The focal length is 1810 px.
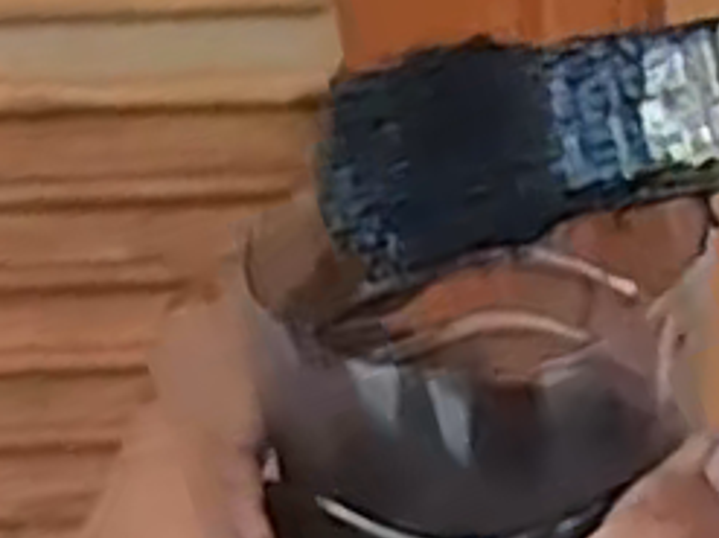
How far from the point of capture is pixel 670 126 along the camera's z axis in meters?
0.26

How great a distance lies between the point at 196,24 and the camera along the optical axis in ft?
1.87

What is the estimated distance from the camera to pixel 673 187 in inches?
10.12

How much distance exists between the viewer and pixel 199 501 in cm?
26.0

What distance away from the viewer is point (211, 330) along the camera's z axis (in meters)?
0.28

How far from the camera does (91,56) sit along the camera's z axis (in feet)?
1.90

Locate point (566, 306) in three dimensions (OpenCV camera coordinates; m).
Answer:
(0.035, 0.006, 0.307)

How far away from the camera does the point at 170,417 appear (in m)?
0.27

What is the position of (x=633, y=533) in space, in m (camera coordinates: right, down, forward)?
(0.039, 0.037, 0.252)

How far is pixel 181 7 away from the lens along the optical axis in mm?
568

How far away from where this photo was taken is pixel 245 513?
0.26 meters

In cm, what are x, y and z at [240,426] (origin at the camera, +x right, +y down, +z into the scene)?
(-1.8, 2.4, 27.2)
